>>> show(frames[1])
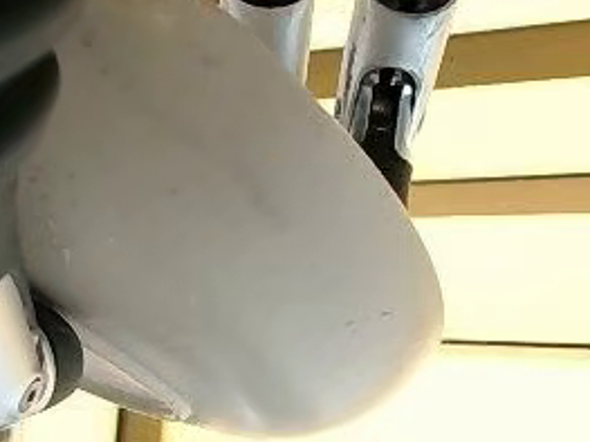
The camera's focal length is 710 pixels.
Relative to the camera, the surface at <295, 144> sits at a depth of 15.1 centimetres.
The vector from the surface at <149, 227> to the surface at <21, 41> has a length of 7.4 centimetres.
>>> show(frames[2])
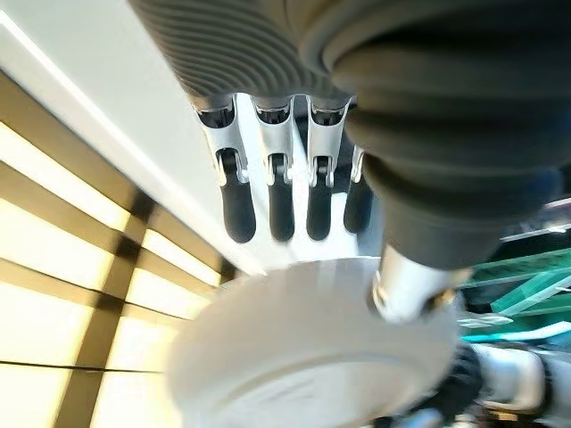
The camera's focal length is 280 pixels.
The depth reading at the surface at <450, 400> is 19.7 centimetres.
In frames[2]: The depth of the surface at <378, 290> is 12.5 centimetres.
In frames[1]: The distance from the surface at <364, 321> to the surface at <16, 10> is 11.5 centimetres.
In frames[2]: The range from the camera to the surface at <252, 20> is 6.6 centimetres.
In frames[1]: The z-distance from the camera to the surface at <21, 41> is 6.7 centimetres.
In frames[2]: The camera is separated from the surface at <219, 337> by 16.7 centimetres.
